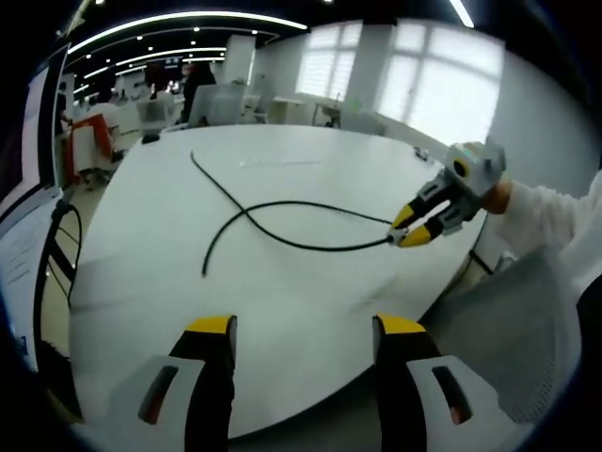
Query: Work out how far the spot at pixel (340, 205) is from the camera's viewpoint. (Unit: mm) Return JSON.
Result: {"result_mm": 481}
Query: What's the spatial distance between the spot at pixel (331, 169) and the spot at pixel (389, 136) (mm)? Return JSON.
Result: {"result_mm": 2287}
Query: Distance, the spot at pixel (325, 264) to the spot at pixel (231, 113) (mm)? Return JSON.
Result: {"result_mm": 1401}
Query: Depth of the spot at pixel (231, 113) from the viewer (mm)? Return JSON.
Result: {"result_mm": 1233}
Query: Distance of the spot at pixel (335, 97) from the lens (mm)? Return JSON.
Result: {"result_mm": 2885}
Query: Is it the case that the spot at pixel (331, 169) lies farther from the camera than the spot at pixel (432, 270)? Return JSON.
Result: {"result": true}
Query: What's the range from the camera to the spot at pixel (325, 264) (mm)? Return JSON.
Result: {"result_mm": 326}
